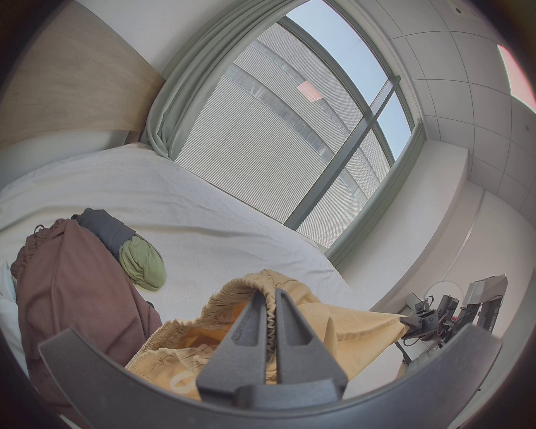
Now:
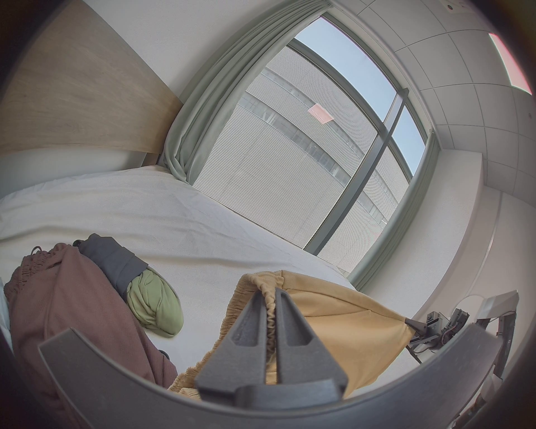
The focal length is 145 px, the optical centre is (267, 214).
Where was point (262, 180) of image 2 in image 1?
[244, 155]
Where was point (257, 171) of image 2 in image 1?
[239, 146]
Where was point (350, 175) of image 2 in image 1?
[334, 154]
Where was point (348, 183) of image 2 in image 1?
[330, 160]
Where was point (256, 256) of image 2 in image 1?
[235, 226]
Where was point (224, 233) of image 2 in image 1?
[205, 205]
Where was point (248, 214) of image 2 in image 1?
[230, 188]
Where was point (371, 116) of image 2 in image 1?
[358, 100]
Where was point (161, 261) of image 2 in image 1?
[147, 229]
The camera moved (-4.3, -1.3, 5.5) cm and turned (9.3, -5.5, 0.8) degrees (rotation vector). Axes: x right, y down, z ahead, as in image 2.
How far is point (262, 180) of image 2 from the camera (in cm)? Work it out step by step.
Match in image 1: (244, 155)
Lens distortion: small
Without the rotation = (244, 155) rotated by (-9.3, 5.5, -0.8) degrees = (258, 182)
Parallax in x = 258 - 262 = -4 px, too small to triangulate
Depth by eye ~ 121.4 cm
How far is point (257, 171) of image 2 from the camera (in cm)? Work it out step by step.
Match in image 1: (239, 146)
Lens distortion: small
Without the rotation = (239, 146) rotated by (-9.3, 5.5, -0.8) degrees = (254, 174)
Parallax in x = 254 - 257 = -3 px, too small to triangulate
Depth by eye ~ 118.1 cm
